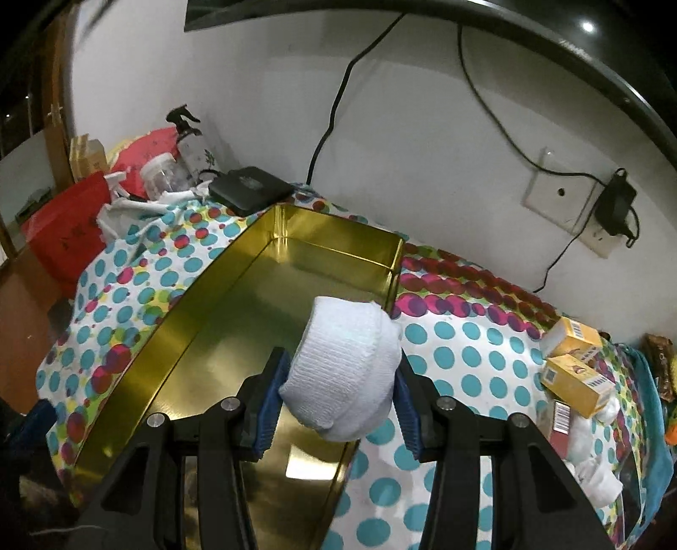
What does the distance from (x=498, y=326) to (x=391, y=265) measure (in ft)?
0.505

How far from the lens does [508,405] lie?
0.199 meters

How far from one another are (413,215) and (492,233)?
0.119 metres

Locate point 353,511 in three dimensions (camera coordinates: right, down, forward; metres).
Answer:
(0.011, 0.157, 0.133)

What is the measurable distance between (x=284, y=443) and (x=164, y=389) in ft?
0.357

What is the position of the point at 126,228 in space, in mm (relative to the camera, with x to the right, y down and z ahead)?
(-339, -95, 308)

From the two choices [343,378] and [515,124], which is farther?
[515,124]

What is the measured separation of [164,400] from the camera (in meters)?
0.162

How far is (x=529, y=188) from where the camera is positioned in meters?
0.247

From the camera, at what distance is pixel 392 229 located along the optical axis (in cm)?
38.2

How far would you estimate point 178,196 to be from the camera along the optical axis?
342mm

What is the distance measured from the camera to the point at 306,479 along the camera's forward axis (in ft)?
0.475

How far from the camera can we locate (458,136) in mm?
257

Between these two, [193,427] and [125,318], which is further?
[125,318]

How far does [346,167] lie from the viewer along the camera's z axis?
14.03 inches

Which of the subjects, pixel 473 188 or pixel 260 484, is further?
pixel 473 188

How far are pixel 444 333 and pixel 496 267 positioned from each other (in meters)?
0.170
